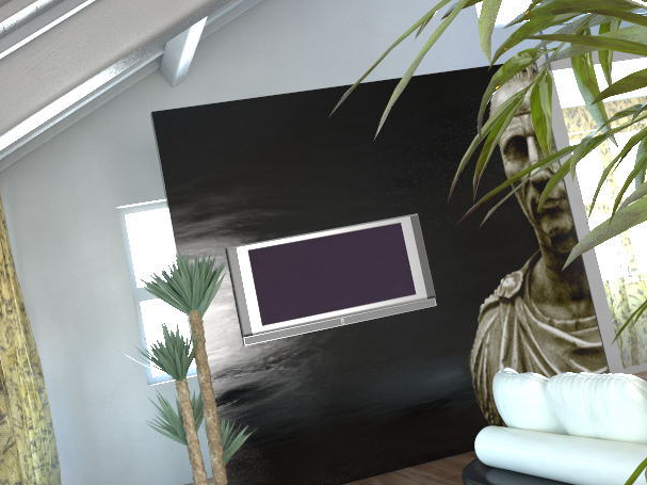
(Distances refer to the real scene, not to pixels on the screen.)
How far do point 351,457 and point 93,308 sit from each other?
2567 mm

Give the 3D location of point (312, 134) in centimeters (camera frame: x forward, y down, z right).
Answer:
(643, -74, -7)

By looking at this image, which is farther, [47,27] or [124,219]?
[124,219]

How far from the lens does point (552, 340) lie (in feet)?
21.9

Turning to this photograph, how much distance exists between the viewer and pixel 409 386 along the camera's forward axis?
20.9 ft

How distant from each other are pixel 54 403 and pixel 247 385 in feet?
6.84

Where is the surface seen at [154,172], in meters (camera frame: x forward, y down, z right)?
(7.81, -0.58, -1.40)

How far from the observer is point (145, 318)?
7.78m

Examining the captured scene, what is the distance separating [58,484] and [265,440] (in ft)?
33.8

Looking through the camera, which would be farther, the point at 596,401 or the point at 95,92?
the point at 95,92

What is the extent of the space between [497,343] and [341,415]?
1.20m

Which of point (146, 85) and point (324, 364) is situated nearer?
point (324, 364)

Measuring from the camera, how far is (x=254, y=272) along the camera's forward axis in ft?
20.2

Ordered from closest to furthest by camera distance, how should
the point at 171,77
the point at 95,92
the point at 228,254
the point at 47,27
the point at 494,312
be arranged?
the point at 47,27 < the point at 228,254 < the point at 494,312 < the point at 95,92 < the point at 171,77

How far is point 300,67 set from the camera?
27.0 ft

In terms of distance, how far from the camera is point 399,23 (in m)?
8.51

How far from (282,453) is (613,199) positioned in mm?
8964

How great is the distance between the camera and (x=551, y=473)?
264 centimetres

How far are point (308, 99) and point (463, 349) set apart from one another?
2.00 metres

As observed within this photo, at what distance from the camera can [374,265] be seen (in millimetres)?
6368

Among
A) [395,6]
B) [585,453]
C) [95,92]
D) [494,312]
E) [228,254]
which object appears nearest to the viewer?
[585,453]

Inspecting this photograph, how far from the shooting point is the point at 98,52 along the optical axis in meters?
4.53

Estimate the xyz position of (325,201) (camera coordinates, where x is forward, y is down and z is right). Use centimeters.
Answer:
(639, -27, 1)
